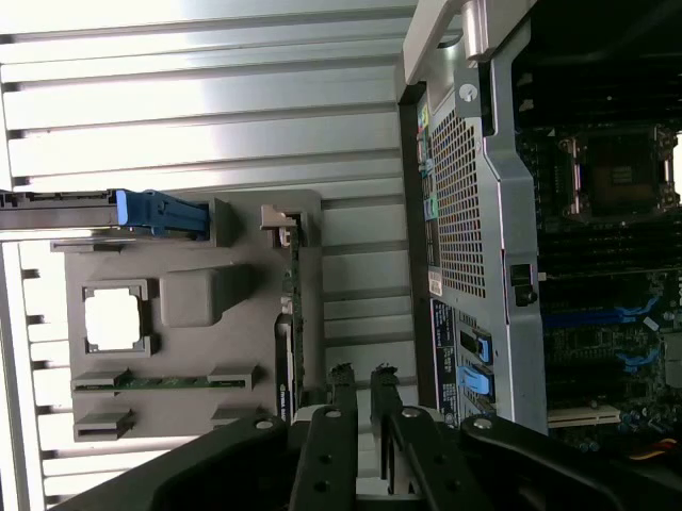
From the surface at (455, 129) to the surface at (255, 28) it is 214 millimeters.
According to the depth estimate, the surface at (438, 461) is 84 millimeters from the camera.
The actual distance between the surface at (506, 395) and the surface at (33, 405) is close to 391 millimeters.
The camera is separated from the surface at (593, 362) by 348 millimeters.
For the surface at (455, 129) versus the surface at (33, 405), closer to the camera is the surface at (455, 129).
